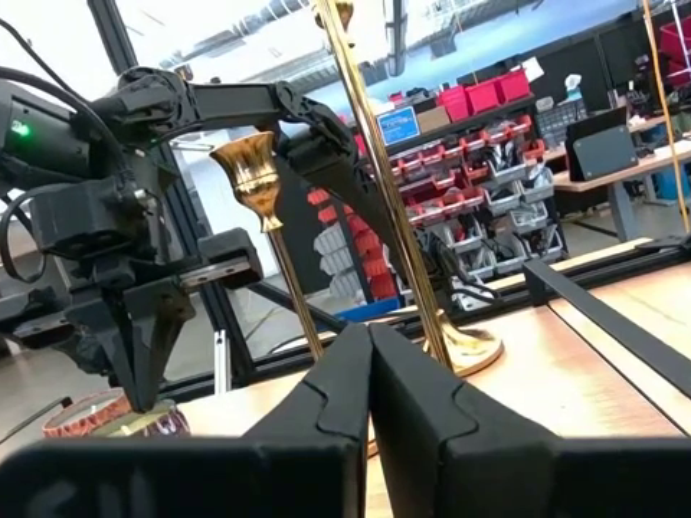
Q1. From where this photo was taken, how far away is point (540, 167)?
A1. 7.4 ft

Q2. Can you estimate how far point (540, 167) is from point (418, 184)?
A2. 1.9 ft

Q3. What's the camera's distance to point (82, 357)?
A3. 1.0 ft

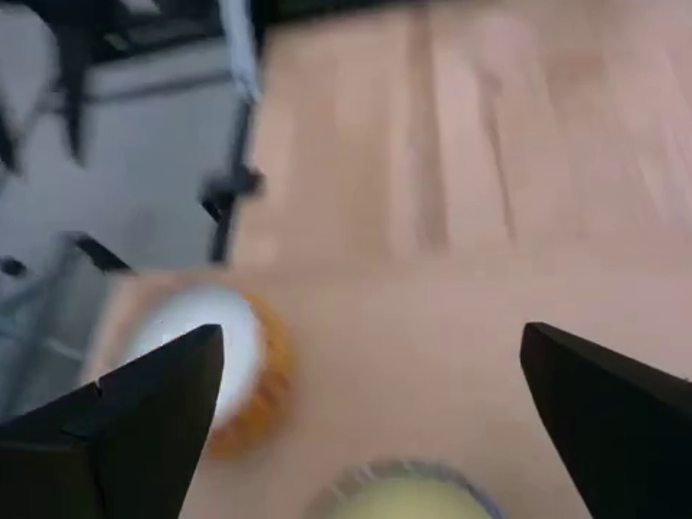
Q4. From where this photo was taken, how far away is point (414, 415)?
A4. 0.5 ft

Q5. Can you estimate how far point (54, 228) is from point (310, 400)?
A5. 6.1 ft

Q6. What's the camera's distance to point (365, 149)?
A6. 1.4 ft

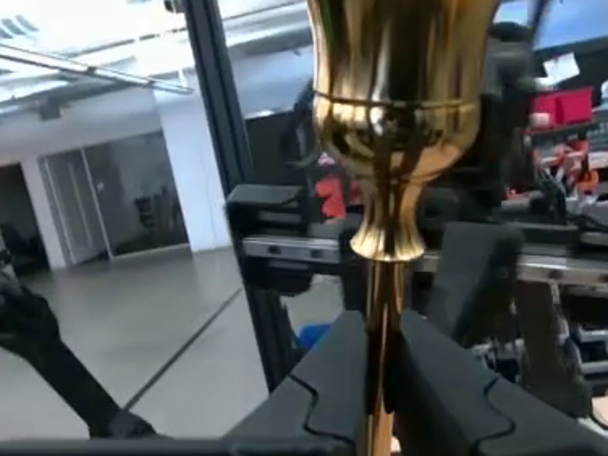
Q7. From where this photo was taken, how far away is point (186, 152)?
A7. 19.0 ft

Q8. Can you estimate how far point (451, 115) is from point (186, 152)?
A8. 19.4 ft

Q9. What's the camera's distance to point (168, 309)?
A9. 15.8 ft

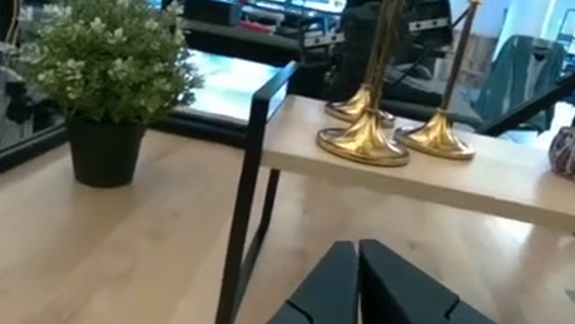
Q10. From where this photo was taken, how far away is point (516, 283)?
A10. 1.7 ft

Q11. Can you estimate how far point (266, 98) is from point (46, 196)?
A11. 1.1 ft

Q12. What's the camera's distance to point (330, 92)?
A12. 2.4 ft

